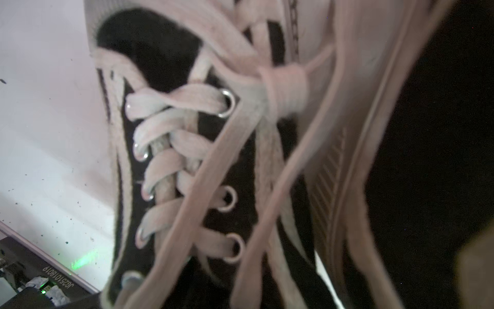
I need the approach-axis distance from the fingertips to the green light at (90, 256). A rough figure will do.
6 centimetres
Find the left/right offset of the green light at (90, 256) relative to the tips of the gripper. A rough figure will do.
Left by 16 centimetres
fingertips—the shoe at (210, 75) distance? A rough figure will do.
8 centimetres
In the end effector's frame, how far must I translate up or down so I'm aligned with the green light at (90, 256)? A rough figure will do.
Down by 9 centimetres
